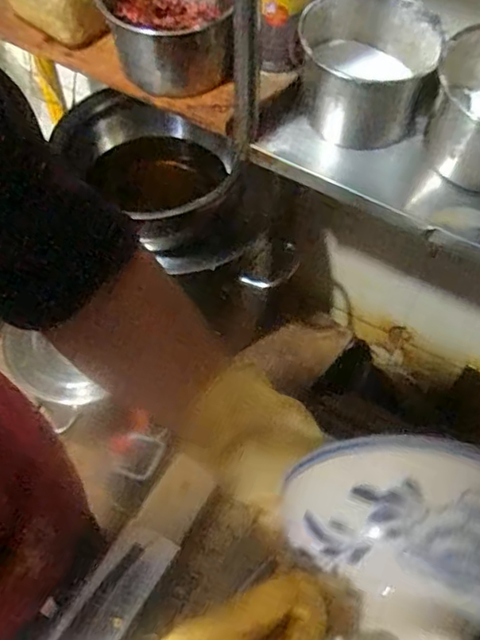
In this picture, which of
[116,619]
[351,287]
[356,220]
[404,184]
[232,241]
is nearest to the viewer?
[116,619]

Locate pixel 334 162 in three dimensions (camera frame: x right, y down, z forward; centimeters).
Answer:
(12.3, -20.3, 76.8)

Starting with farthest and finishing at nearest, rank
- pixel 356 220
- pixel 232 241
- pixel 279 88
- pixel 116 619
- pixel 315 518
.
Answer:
pixel 356 220
pixel 232 241
pixel 279 88
pixel 116 619
pixel 315 518

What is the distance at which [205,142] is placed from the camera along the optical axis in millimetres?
1002

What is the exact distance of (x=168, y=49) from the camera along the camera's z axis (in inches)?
29.27

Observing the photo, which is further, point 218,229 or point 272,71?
point 218,229

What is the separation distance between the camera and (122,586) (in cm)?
68.7

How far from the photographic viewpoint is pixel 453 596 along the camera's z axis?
0.328 metres

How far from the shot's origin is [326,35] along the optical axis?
0.807m

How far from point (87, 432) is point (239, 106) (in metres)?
0.784

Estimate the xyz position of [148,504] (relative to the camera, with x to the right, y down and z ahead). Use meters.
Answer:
(-0.114, 0.231, 0.739)

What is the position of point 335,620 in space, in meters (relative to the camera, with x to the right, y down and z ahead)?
(0.057, 0.180, 0.347)

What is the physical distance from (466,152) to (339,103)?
17.0 centimetres

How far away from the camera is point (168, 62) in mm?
756

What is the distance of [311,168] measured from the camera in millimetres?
760

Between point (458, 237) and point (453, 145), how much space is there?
108mm

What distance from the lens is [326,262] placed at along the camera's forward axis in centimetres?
125.1

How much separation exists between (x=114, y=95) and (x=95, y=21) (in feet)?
0.562

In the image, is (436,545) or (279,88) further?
(279,88)

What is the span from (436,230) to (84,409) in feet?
2.827

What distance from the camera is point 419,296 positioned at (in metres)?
1.179

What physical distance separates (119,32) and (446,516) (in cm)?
68.3

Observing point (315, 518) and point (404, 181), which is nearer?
point (315, 518)
